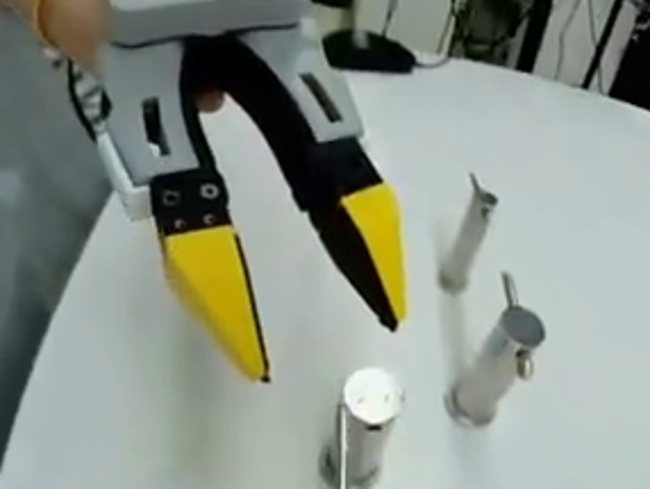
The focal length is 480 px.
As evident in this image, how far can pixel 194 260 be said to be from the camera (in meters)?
0.135

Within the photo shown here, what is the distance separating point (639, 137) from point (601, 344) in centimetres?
37.8

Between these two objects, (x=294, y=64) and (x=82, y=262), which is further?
(x=82, y=262)

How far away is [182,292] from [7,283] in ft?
0.566

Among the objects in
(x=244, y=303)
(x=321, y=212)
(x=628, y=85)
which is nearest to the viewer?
(x=244, y=303)

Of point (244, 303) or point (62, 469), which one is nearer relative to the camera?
point (244, 303)

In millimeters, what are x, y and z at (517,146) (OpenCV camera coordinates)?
(170, -94, 407)

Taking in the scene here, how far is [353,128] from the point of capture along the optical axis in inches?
6.86

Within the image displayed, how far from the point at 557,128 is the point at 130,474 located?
0.480m

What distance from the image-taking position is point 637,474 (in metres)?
0.188

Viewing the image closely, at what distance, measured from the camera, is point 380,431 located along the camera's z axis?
0.142m

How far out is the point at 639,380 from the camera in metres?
0.231

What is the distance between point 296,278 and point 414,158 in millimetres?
160

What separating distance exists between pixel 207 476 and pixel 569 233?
290 mm

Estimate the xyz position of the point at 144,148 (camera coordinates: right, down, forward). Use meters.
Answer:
(-0.057, -0.033, 0.146)

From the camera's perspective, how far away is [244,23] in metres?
0.172

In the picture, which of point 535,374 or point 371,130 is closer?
point 535,374

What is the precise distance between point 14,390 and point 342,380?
191mm

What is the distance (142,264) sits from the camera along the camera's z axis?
0.866 ft

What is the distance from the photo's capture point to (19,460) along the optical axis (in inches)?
6.75

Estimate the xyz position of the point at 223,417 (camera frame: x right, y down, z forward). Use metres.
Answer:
(-0.045, 0.075, 0.200)

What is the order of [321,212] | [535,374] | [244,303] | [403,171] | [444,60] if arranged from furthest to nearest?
[444,60]
[403,171]
[535,374]
[321,212]
[244,303]

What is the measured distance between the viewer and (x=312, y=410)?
20.6 cm
